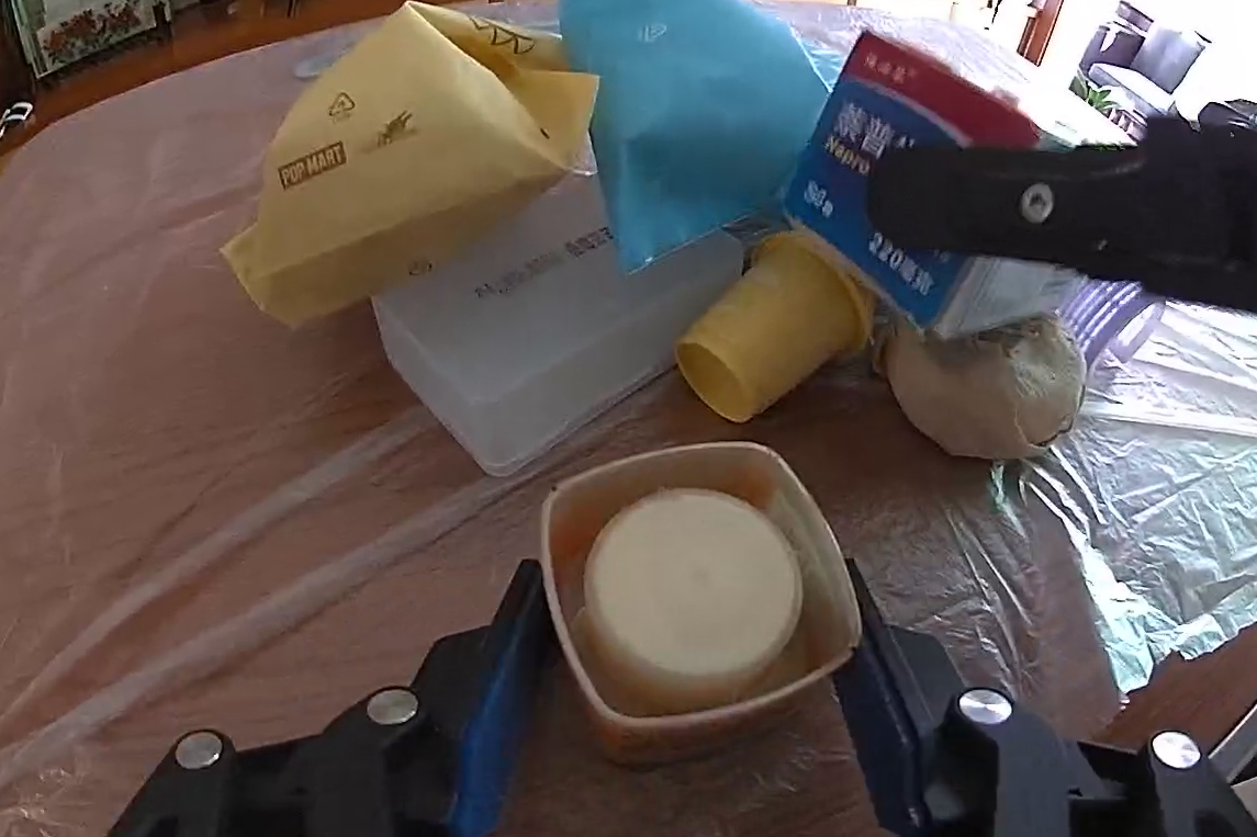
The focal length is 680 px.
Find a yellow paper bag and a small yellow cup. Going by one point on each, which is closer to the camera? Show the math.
Yellow paper bag: at (449, 116), depth ≈ 10.7 cm
Small yellow cup: at (797, 309), depth ≈ 13.9 cm
Comparison: 10.7 < 13.9
Answer: yellow paper bag
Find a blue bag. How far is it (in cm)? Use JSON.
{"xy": [711, 97], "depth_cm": 12.6}
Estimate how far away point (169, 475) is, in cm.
12.1
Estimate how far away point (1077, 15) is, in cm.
185.0
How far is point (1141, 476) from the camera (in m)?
0.15
